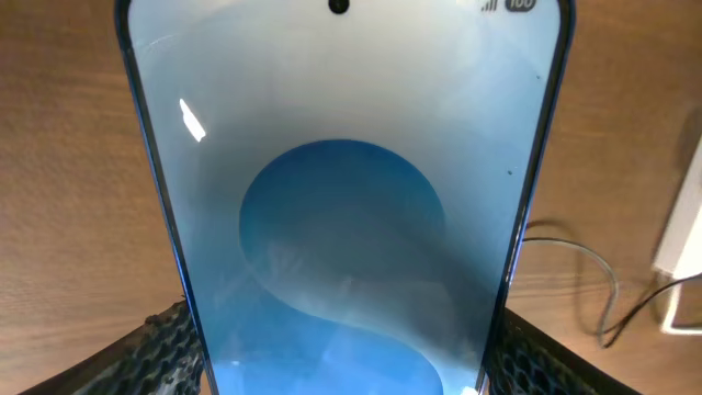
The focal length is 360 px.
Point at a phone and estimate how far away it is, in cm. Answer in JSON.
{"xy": [344, 115], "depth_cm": 6.5}
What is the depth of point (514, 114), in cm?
6.4
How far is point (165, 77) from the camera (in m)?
0.06
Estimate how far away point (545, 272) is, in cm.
37.7
